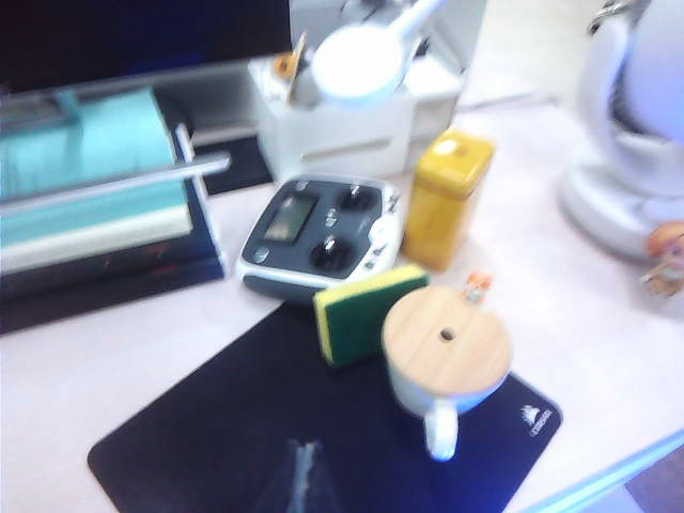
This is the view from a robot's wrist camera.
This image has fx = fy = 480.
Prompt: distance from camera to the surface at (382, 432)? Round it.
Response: 42 centimetres.

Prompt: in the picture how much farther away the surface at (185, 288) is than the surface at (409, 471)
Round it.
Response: 11 centimetres.

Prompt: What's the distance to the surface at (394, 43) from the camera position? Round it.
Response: 36 centimetres.

